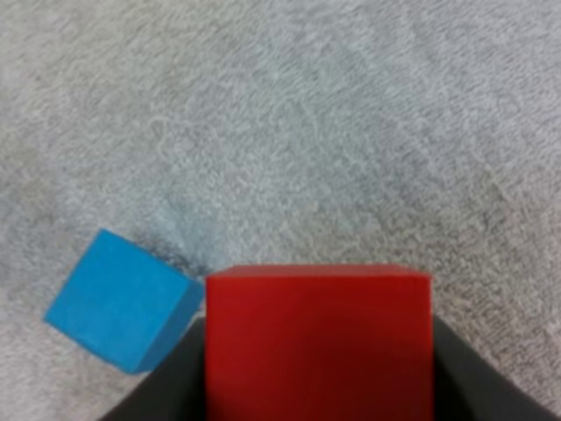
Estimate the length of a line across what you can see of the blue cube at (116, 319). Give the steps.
Actual span ≈ 3.8 cm
Endpoints: (95, 355), (154, 257)
Span in the image = √((154 − 95)² + (355 − 257)²) = 114 px
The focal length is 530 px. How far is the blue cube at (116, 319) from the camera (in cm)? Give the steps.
Depth = focal length × actual span ÷ span in the image = 530 × 3.8 ÷ 114 = 17.7 cm
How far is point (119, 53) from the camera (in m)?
0.242
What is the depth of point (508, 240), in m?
0.230
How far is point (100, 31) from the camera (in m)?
0.244
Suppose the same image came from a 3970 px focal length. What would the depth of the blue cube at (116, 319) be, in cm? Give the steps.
Depth = focal length × actual span ÷ span in the image = 3970 × 3.8 ÷ 114 = 132.3 cm
